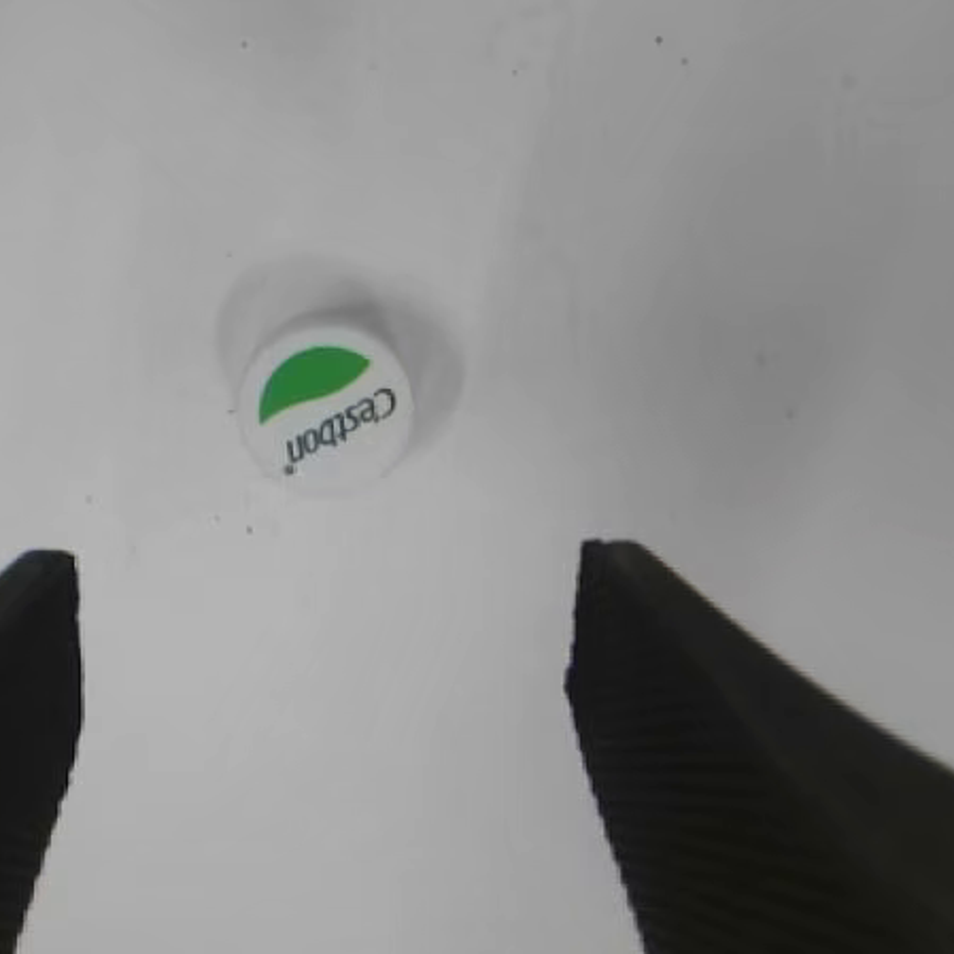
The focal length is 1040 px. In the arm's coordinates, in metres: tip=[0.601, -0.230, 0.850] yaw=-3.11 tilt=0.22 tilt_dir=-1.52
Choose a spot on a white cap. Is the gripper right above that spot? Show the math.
White cap: at (328, 406)
Where the gripper would land: (330, 488)
Error right in the image ≈ -0.001 m
Error up in the image ≈ 0.014 m
Image right, in the arm's axes = (cos(yaw), sin(yaw)) = (cos(-3.11), sin(-3.11)) = (-1.000, -0.032)
Image up, in the arm's axes = (-sin(yaw), cos(yaw)) = (0.032, -1.000)
Move = error right × image right + error up × image up = -0.001 × (-1.000, -0.032) + 0.014 × (0.032, -1.000) = (0.001, -0.014) m
New position = tip + move = (0.601, -0.230) + (0.001, -0.014) = (0.602, -0.244) m
Distance to move = √(0.001² + (-0.014)²) = 0.014 m
Lined up (within 0.02 m)? 0.014 < 0.02, so yes
